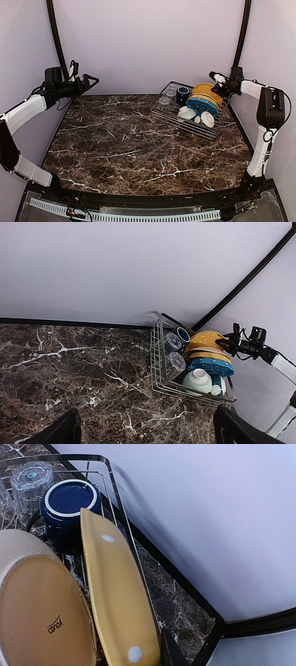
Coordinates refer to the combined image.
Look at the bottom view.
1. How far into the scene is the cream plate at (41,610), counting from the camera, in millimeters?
104 mm
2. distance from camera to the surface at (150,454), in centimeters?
23.1 cm
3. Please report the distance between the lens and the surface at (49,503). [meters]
0.167 m
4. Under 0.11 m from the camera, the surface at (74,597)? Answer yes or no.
no
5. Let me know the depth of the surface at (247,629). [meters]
0.279 m
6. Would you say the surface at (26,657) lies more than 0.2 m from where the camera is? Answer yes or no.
no
